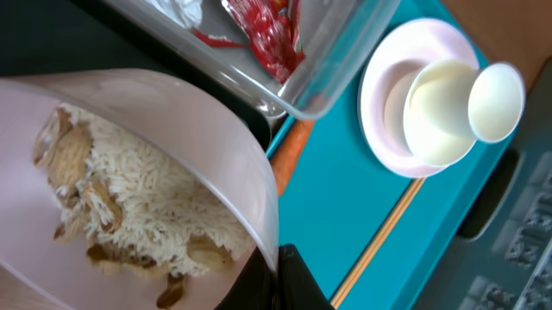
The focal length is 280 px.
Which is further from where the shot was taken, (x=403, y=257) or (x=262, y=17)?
(x=403, y=257)

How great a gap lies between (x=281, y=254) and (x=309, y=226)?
25.2 cm

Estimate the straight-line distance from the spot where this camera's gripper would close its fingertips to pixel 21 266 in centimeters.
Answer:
11.0

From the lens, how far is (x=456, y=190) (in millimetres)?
399

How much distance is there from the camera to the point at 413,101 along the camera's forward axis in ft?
1.065

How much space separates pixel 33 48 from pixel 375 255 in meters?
0.418

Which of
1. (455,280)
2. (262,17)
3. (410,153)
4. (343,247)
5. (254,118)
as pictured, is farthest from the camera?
(455,280)

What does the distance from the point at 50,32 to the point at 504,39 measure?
0.528 m

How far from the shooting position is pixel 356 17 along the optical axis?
29.6 cm

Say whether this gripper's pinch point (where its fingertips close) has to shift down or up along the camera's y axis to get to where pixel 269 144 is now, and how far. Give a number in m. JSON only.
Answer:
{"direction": "up", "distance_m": 0.046}

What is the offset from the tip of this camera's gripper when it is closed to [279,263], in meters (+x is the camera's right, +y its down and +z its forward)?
(0.002, -0.002, -0.014)

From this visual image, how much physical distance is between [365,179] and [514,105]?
16.5 cm

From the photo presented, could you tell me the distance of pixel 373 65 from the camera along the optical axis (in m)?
0.305

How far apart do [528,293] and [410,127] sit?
0.779ft

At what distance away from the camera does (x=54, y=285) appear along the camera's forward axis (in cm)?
12.4

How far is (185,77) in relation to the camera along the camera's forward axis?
0.261 meters

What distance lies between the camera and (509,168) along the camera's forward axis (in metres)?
0.395

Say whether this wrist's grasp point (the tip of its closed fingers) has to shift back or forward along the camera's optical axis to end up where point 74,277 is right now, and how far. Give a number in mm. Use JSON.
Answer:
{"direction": "forward", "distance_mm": 35}

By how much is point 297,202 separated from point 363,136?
11.1 cm

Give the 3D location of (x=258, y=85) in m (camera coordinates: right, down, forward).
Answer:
(-0.013, -0.048, 0.193)

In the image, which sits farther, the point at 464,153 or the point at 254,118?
the point at 464,153

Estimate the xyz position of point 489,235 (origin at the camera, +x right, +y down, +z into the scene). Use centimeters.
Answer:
(28.9, 10.9, 37.7)

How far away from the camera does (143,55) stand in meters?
0.247

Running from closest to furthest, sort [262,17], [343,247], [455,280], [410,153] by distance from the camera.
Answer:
[262,17] → [410,153] → [343,247] → [455,280]

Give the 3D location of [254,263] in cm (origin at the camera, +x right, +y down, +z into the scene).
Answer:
(-0.6, 2.9, 7.5)

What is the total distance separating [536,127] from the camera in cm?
39.2

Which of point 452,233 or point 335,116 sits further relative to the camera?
point 452,233
